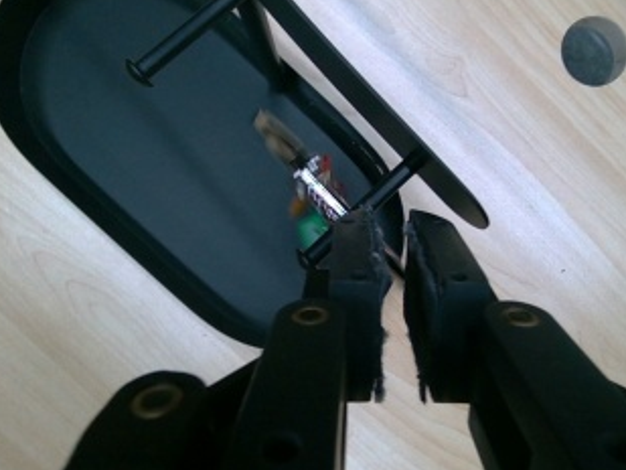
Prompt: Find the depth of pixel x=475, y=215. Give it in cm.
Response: 9.2 cm.

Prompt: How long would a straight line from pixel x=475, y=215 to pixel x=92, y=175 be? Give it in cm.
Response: 29.4 cm.

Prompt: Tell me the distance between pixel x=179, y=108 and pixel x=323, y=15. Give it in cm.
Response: 11.9 cm.

